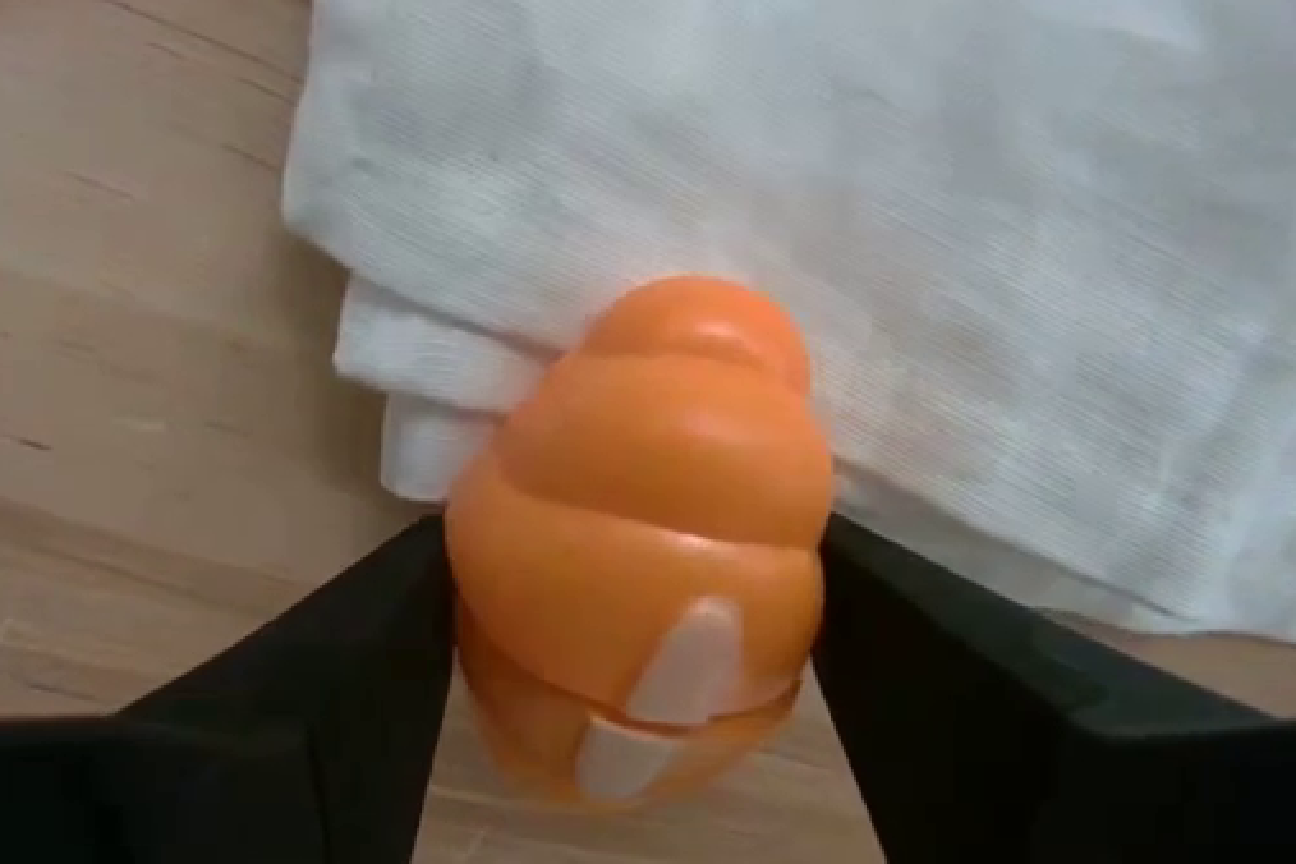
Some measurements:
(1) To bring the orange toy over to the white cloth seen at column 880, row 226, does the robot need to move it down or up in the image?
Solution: up
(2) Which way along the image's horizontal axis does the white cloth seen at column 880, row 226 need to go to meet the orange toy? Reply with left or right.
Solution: left
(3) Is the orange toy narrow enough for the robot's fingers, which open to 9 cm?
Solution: Yes.
